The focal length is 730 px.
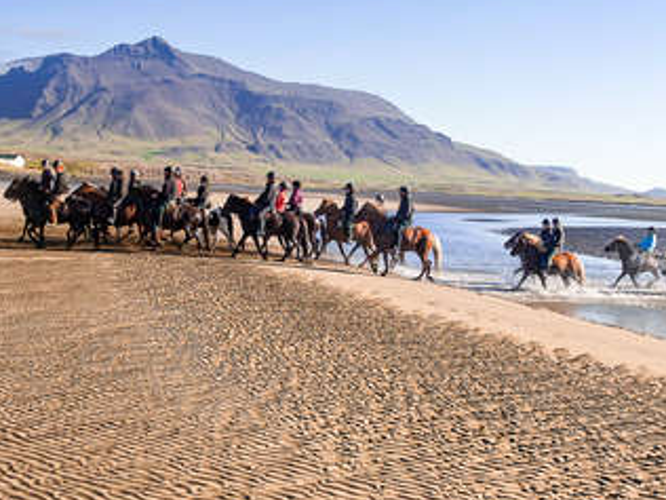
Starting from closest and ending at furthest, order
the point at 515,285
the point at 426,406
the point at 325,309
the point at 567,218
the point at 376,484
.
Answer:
the point at 376,484 < the point at 426,406 < the point at 325,309 < the point at 515,285 < the point at 567,218

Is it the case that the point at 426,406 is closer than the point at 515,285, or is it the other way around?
the point at 426,406

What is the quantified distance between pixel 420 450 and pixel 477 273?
1943 centimetres

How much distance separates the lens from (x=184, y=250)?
2438cm

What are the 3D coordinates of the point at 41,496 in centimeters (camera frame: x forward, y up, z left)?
(565, -192, 227)

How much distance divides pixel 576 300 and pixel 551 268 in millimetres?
1518

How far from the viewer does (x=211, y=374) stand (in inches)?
377

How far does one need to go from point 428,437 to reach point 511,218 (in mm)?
65642

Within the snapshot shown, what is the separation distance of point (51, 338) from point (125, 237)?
14.9 metres

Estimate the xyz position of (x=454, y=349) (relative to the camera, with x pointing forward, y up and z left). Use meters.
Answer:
(12.18, -1.67, -2.04)

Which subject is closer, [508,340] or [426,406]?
[426,406]

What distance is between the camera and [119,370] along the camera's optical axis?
31.2ft

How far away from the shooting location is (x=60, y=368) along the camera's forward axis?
9.39 m

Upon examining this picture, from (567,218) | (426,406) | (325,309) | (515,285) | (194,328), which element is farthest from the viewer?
(567,218)

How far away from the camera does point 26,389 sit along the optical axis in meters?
8.39

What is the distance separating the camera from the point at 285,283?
59.6 feet

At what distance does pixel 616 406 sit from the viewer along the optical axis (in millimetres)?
9398

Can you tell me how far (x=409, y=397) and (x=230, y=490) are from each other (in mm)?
3684

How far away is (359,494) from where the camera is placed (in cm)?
610

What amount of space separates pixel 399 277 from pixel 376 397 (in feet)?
43.4

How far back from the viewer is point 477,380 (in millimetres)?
10257

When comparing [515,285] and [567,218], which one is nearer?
[515,285]

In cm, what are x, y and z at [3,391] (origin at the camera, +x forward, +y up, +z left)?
(824, -160, 373)
